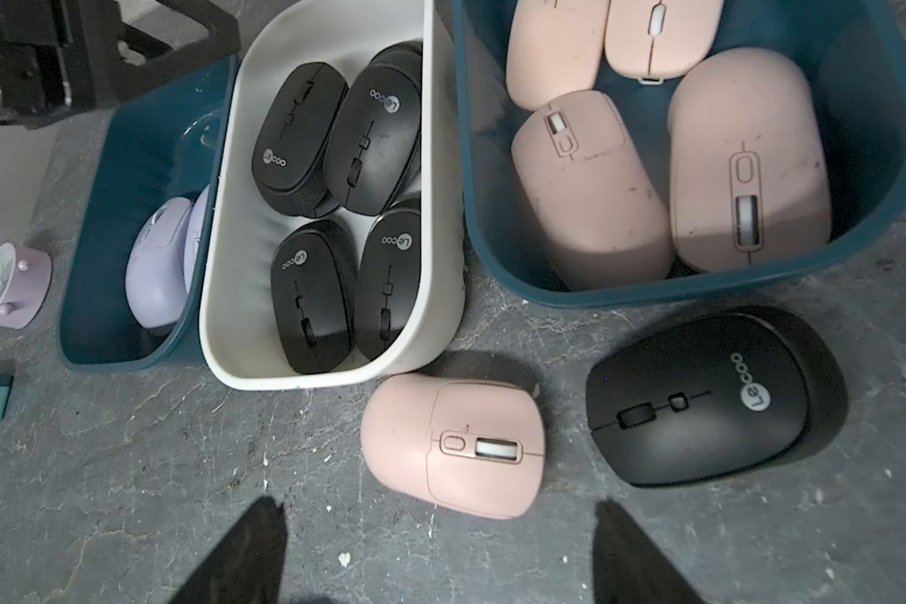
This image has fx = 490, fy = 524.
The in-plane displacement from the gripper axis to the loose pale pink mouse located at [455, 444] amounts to 0.2 inches right and 3.9 inches down.
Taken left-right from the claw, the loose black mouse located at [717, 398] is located 4.2 inches right.
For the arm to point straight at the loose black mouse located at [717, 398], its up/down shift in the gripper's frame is 2.0 inches down.
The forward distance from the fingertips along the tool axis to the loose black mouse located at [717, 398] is 3.4 inches.
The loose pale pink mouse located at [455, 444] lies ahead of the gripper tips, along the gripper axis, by 4.3 inches.
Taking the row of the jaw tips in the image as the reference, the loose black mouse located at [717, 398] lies above it.
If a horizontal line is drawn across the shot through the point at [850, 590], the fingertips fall above it.
